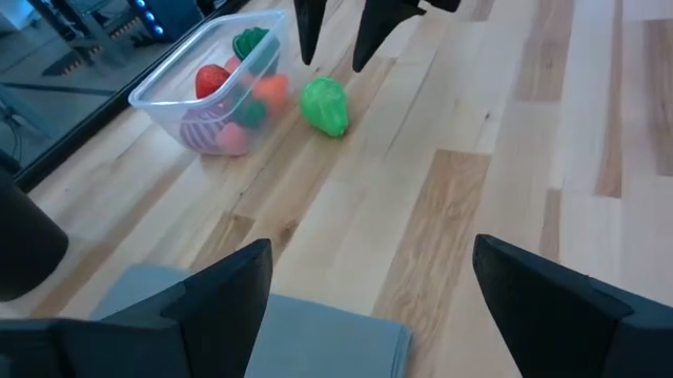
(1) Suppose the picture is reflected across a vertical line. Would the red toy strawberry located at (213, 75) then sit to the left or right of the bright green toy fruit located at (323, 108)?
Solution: right
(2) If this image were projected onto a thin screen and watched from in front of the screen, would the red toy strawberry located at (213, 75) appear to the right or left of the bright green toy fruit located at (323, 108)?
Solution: left
